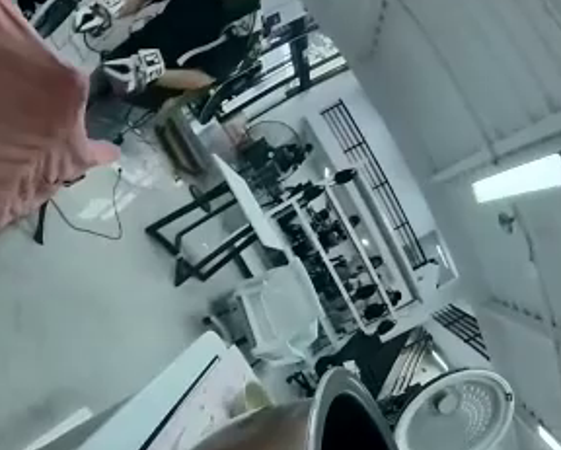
<question>what is distance of pixel (59, 250) to the camera
Round it.</question>
<answer>130 centimetres</answer>
<question>what depth is pixel (219, 310) at
Round it.</question>
<answer>243 centimetres</answer>
<question>How far does the camera sit from pixel (207, 180)? Round it.</question>
<answer>392 centimetres</answer>
<question>Which one is more distant from the lens: pixel (149, 225) or pixel (486, 449)?</question>
<answer>pixel (149, 225)</answer>
<question>How far is pixel (365, 287) beyond pixel (538, 221) as seen from the camera? Round it.</question>
<answer>117 centimetres</answer>
<question>Could you work out the distance between pixel (486, 449) and pixel (365, 287)? Round it.</question>
<answer>300 centimetres</answer>
